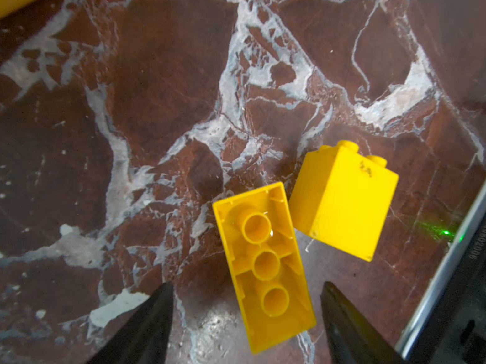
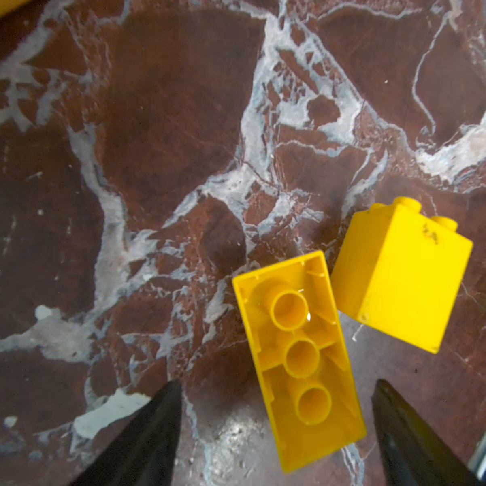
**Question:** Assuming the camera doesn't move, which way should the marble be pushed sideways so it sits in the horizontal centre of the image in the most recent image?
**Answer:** Right.

